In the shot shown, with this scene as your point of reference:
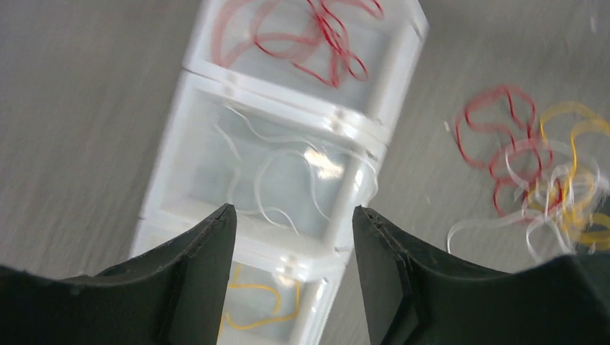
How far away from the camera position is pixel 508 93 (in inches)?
12.82

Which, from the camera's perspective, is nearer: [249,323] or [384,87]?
[384,87]

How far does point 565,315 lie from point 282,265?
0.23 m

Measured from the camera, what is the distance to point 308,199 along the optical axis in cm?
32.5

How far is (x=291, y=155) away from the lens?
0.32 m

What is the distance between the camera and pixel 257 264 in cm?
25.0

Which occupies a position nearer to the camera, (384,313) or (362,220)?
(384,313)

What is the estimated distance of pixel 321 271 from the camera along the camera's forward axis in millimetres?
264

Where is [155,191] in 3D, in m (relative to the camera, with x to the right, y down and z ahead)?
(-0.117, 0.014, 0.243)

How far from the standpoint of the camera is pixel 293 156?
32.1cm

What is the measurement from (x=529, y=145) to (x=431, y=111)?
0.375 feet

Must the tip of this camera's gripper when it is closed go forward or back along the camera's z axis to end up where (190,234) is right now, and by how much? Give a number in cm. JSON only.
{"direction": "back", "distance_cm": 4.6}

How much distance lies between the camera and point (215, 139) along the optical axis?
317mm

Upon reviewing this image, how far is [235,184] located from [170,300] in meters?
0.25

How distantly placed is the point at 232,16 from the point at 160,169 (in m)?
0.17

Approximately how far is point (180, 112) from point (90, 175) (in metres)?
0.15

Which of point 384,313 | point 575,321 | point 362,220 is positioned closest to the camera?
point 575,321

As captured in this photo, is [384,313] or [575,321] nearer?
[575,321]

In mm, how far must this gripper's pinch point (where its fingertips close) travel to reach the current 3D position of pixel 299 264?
115

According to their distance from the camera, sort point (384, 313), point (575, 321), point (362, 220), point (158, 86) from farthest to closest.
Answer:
point (158, 86) → point (362, 220) → point (384, 313) → point (575, 321)

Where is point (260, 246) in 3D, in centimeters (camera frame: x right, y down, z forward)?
(-3.5, 5.9, 24.9)

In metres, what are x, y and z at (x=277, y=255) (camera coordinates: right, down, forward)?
(-0.022, 0.066, 0.249)

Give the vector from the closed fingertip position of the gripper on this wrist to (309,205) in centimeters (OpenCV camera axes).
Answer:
(0.8, 1.6, 17.6)

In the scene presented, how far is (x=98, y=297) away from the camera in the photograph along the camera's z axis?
1.80 inches

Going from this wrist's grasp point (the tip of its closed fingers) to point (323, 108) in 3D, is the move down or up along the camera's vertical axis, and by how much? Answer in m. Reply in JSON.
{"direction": "up", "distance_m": 0.069}

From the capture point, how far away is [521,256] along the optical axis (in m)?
0.34

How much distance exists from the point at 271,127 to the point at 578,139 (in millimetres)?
330
